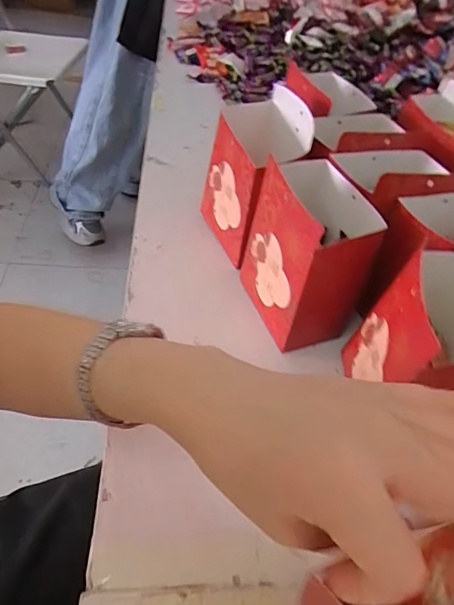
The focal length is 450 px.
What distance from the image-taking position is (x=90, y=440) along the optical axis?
1075mm

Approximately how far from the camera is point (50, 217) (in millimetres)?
1545

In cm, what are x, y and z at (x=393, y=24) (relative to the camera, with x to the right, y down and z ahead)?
(30.2, -50.6, 81.8)

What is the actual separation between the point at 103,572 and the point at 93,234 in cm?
121.4

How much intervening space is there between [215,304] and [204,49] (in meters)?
0.551

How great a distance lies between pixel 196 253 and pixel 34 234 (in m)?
1.213

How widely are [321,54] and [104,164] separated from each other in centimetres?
74.9

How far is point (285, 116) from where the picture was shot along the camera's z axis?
17.42 inches

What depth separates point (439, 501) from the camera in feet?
0.493

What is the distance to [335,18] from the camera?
96.0 centimetres

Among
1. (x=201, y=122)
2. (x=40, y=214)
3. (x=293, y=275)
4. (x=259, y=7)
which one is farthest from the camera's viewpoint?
(x=40, y=214)

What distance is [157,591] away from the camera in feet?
0.915

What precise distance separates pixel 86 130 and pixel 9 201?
523 mm

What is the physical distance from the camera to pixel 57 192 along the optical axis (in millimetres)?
1399

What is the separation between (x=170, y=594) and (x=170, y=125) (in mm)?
592

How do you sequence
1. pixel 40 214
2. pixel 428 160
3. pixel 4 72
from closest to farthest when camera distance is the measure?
pixel 428 160 < pixel 4 72 < pixel 40 214

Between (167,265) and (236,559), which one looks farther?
(167,265)

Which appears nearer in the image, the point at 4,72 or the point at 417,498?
the point at 417,498

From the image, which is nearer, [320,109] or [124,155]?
[320,109]

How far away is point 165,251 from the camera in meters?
0.487

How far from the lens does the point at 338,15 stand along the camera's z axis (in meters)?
0.959

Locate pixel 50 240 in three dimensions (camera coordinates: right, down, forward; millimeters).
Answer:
(-600, -211, 1531)

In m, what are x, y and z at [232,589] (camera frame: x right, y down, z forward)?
(0.004, 0.181, 0.284)
